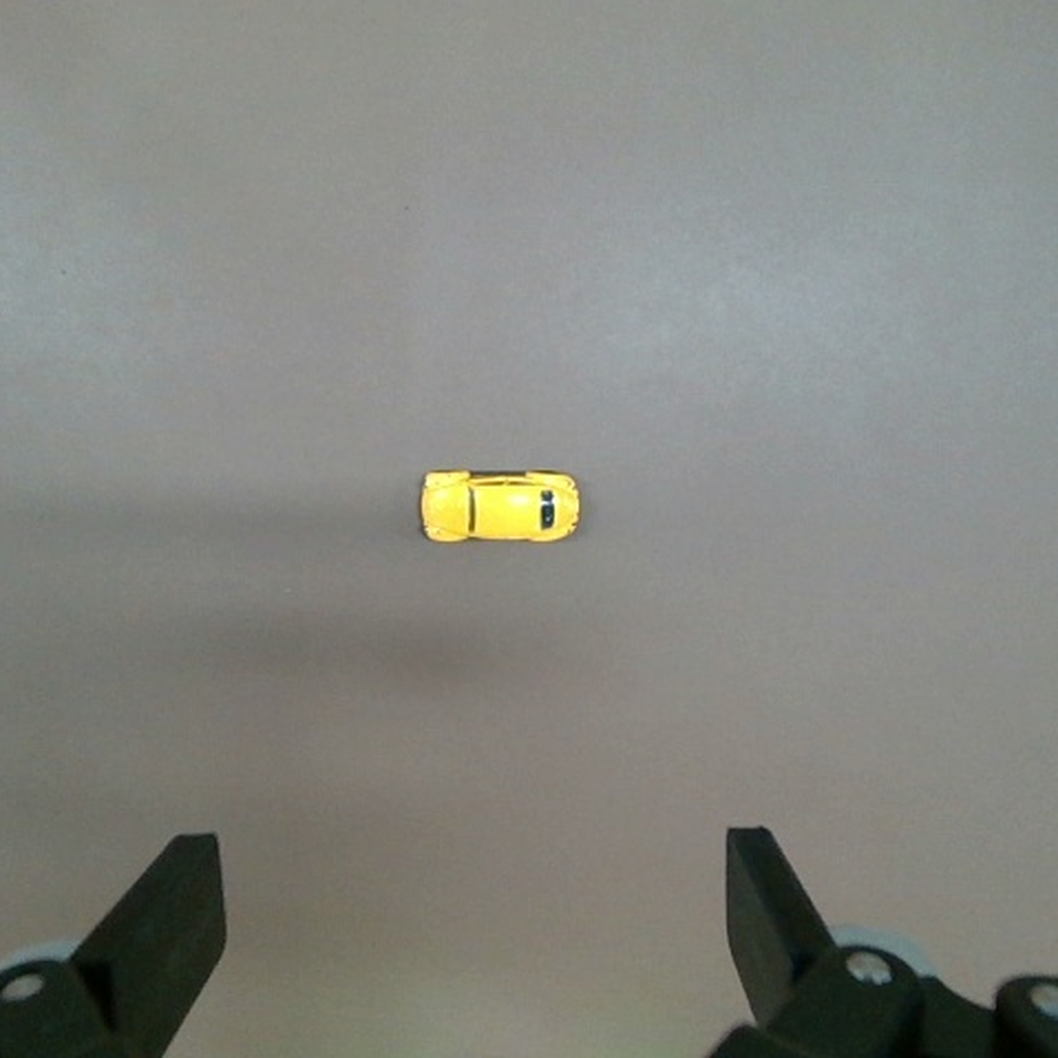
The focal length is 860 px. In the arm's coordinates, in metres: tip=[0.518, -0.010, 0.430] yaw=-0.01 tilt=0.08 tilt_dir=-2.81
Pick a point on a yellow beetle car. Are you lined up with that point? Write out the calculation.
Yellow beetle car: pixel (531, 506)
Where the gripper would land: (558, 533)
Gap right in the picture: about -0.017 m
Gap up in the picture: about 0.019 m
Picture right, in the arm's axes = (cos(yaw), sin(yaw)) = (cos(-0.01), sin(-0.01)) = (1.000, -0.010)
Picture up, in the arm's axes = (-sin(yaw), cos(yaw)) = (0.010, 1.000)
Move = gap right * picture right + gap up * picture up = -0.017 * (1.000, -0.010) + 0.019 * (0.010, 1.000) = (-0.017, 0.019) m
Goal = tip + move = (0.518, -0.010) + (-0.017, 0.019) = (0.501, 0.009) m
Length of the move = sqrt((-0.017)^2 + 0.019^2) = 0.025 m
Lined up (within 0.02 m)? 0.025 >= 0.02, so no
